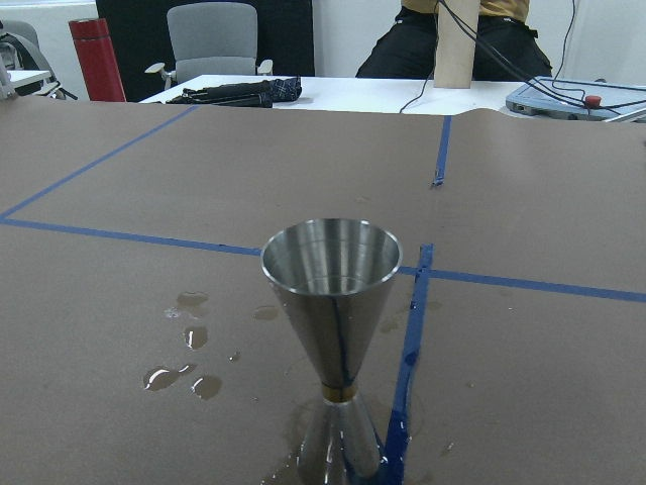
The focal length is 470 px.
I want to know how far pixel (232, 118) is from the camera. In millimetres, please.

707mm

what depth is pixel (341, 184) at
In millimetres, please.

489mm

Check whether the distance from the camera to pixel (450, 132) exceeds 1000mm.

no

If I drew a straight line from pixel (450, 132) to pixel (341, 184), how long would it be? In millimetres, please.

208mm

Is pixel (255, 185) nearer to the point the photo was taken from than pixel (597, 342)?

no

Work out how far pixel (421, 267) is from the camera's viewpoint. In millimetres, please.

355mm

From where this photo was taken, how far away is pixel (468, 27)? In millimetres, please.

1151mm

